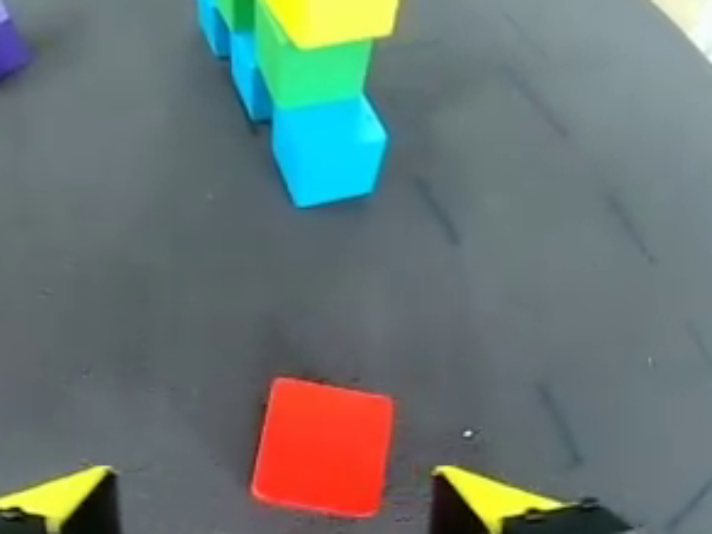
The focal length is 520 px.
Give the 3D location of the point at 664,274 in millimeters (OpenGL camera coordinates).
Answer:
(133, -1, -194)

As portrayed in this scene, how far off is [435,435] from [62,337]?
121 millimetres

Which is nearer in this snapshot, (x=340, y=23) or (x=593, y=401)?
(x=340, y=23)

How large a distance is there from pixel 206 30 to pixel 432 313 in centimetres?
16.2

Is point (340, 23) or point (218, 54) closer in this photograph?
point (340, 23)

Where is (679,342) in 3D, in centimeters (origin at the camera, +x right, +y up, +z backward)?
(13.3, -2.8, -17.9)

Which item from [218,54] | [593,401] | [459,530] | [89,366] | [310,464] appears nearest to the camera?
[459,530]

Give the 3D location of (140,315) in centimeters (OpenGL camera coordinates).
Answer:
(-6.8, -1.5, -15.2)

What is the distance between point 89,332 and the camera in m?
0.147

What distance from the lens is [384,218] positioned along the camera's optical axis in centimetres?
18.3

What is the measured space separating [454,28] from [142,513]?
0.840ft

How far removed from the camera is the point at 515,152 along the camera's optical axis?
0.209m

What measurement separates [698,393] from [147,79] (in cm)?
26.5

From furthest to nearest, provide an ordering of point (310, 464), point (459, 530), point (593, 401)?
point (593, 401)
point (310, 464)
point (459, 530)

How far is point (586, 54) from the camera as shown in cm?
25.9

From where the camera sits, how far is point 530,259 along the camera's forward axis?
18.5 cm

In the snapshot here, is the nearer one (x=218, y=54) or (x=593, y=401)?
(x=593, y=401)

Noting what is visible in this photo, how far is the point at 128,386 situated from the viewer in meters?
0.142

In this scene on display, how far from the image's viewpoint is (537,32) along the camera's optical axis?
0.850ft

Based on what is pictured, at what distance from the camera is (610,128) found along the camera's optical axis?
23.0cm

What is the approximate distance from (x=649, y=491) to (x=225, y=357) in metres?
0.155

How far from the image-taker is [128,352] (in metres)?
0.146

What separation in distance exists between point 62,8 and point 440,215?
0.744 ft
